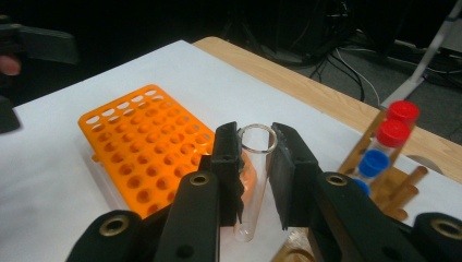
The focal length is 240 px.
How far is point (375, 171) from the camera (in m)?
0.16
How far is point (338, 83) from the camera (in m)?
1.49
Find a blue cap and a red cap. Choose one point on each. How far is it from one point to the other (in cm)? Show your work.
Blue cap: at (374, 163), depth ≈ 16.3 cm
Red cap: at (393, 131), depth ≈ 17.4 cm
Gap across the image ≈ 3.1 cm
Depth gap = 17.4 - 16.3 = 1.1 cm
Total distance = sqrt(gap across the image^2 + depth gap^2) = sqrt(3.1^2 + 1.1^2) = 3.3 cm
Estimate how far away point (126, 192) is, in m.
0.24
